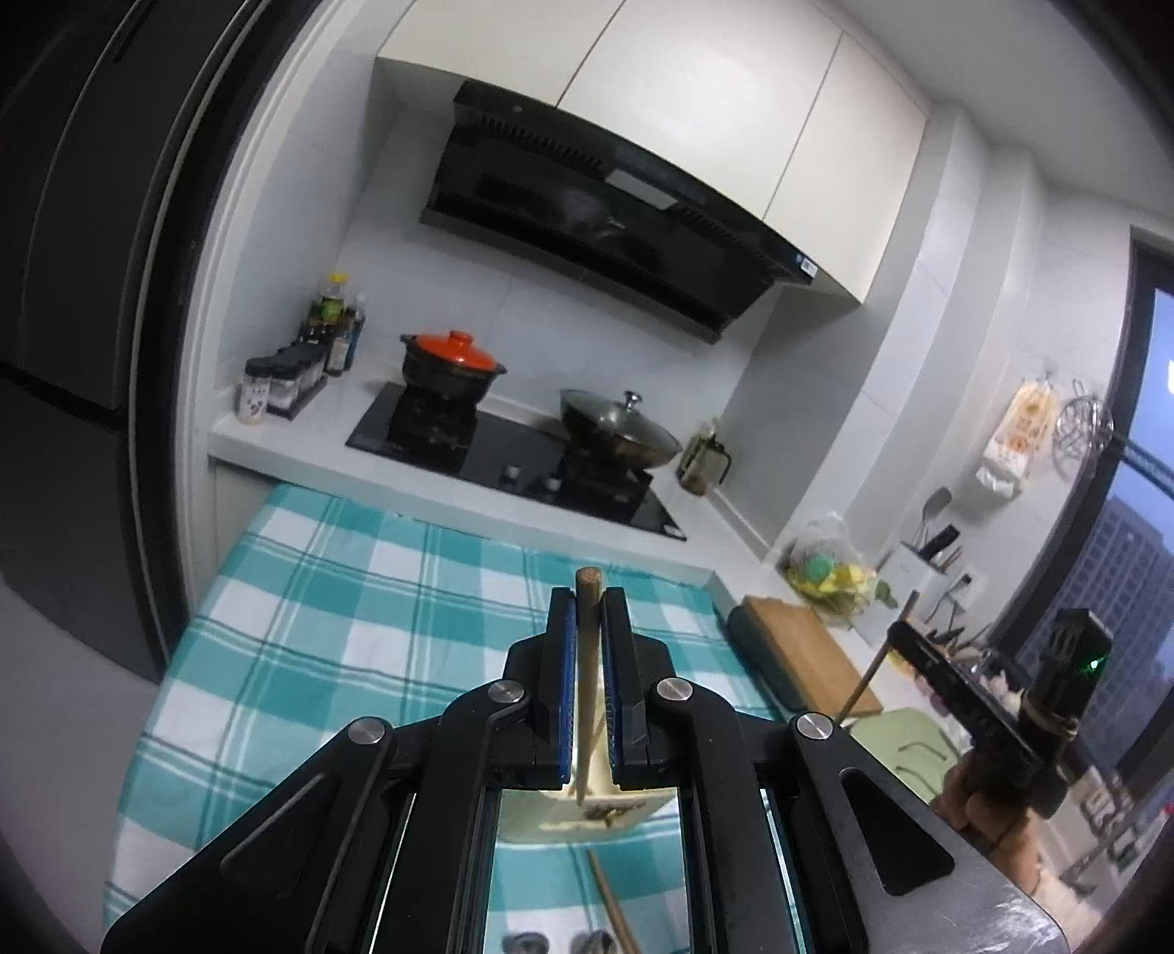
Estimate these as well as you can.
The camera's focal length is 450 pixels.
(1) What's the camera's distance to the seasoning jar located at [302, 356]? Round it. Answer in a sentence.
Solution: Measured from the camera, the seasoning jar located at [302, 356] is 76 centimetres away.
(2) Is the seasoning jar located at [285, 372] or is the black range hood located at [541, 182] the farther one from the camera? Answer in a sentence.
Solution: Of the seasoning jar located at [285, 372] and the black range hood located at [541, 182], the one with the larger depth is the black range hood.
